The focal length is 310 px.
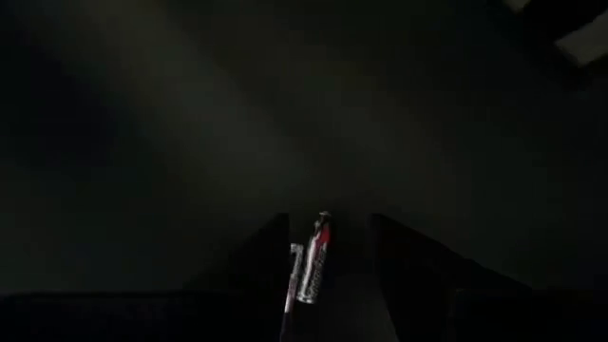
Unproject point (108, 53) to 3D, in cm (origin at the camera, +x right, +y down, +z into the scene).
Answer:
(-11.7, -7.2, 18.1)

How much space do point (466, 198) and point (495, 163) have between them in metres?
0.026

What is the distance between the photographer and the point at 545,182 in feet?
0.541

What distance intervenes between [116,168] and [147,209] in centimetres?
3.0

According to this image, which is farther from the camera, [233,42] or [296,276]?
[233,42]

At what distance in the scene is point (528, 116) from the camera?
172 mm

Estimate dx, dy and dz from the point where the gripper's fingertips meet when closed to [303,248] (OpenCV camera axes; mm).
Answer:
(-11, 19, 49)

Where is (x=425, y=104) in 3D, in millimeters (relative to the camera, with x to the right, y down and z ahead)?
(67, -39, 173)

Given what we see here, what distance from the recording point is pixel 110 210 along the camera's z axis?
0.540 ft

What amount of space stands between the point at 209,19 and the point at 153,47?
37mm

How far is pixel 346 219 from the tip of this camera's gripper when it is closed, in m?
0.054

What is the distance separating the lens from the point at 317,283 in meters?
0.153

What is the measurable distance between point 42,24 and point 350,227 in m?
0.220

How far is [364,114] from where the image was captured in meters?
0.173

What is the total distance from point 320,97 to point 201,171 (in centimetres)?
7.8

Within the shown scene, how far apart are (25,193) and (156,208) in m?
0.074

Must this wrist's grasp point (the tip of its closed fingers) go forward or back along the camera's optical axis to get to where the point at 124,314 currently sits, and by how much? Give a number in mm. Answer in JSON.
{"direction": "back", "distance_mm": 74}

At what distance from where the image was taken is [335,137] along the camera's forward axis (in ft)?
0.559

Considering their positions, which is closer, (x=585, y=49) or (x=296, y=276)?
(x=296, y=276)

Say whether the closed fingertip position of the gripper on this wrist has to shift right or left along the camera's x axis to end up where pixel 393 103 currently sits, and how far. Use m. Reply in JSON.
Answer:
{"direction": "right", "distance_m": 0.040}

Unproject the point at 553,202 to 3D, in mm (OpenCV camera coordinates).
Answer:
(132, 15, 163)

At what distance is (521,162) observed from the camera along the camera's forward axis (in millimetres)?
167

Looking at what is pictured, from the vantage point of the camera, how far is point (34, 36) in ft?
0.604

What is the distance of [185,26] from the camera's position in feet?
0.603
